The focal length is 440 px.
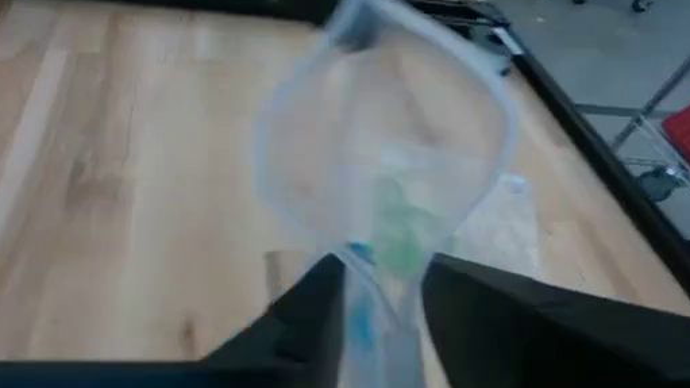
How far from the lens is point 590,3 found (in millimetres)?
3087

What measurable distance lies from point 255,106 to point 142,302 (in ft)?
0.69

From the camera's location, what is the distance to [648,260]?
39.9 cm

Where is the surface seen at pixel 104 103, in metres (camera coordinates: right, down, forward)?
(-0.205, -0.077, 0.369)

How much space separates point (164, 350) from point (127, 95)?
0.24 metres

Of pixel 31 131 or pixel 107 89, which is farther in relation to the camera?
pixel 107 89

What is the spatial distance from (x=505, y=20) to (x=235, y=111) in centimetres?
42.7

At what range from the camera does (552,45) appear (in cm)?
248.9

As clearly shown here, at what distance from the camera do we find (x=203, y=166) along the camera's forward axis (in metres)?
0.35

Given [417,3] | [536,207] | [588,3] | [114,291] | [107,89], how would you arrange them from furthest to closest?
[588,3], [417,3], [536,207], [107,89], [114,291]

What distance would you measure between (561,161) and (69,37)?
51.5cm

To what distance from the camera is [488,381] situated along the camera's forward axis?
72 mm

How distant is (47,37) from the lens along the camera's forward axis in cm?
41.0

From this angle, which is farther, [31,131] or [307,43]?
[307,43]

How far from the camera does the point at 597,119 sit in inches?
79.80

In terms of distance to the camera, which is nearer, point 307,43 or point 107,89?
point 107,89

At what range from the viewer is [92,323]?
0.25 meters

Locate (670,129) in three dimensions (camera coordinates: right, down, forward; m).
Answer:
(0.925, -0.184, 1.244)

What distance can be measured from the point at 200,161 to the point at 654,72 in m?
2.99

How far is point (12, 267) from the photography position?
261 millimetres

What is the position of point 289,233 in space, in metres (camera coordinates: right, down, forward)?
(-0.041, 0.029, 0.325)

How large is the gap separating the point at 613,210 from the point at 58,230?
0.48 metres

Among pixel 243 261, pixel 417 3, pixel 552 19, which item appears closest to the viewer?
pixel 243 261
